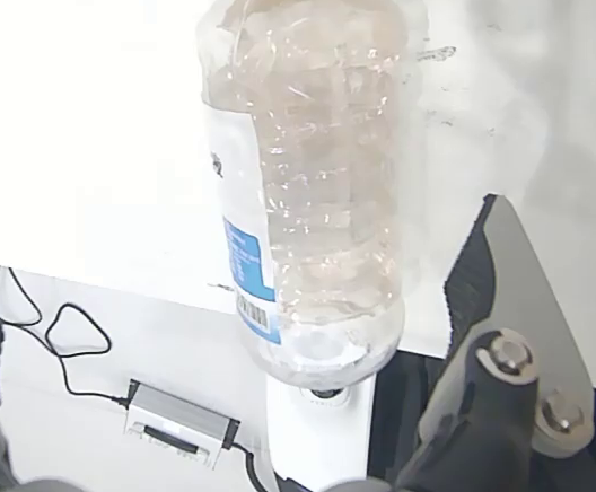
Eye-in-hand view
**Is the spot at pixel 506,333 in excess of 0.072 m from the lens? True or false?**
True.

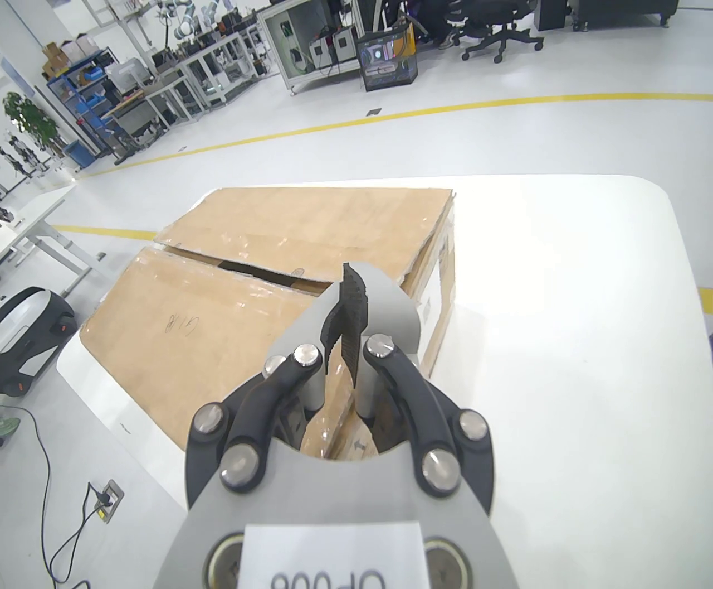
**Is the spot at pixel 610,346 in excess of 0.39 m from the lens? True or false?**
False.

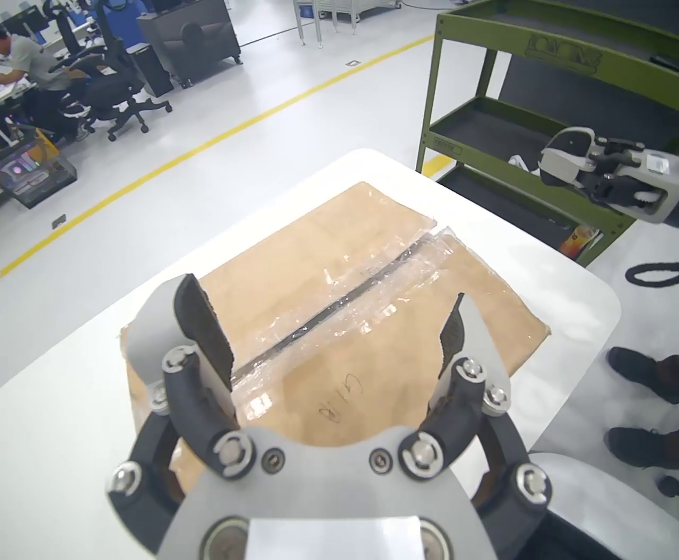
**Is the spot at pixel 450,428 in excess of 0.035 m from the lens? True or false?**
True.

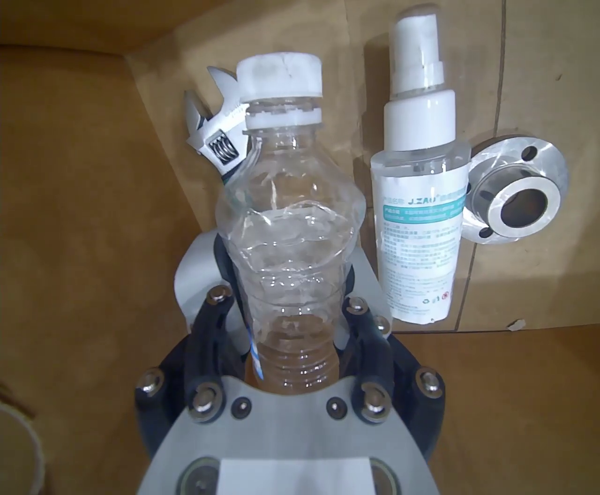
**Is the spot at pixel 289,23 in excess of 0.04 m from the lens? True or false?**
True.

